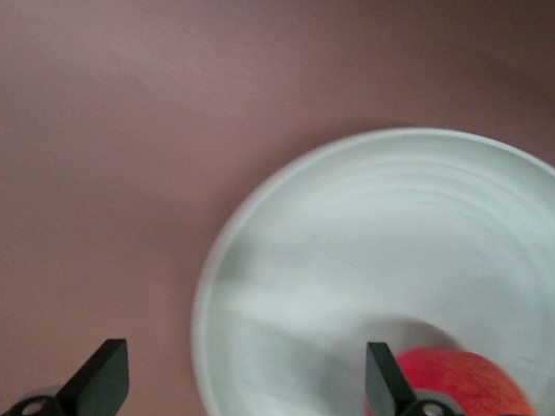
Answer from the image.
<question>Distance and direction, both horizontal and vertical, from the gripper's aim to the red apple-like fruit? Reply in plain English.</question>
<answer>0.106 meters right and 0.028 meters down should do it.</answer>
<question>What is the remaining forward travel for the fingers to reach the red apple-like fruit? Reply in plain English.</question>
<answer>That'd be 0.015 meters.</answer>
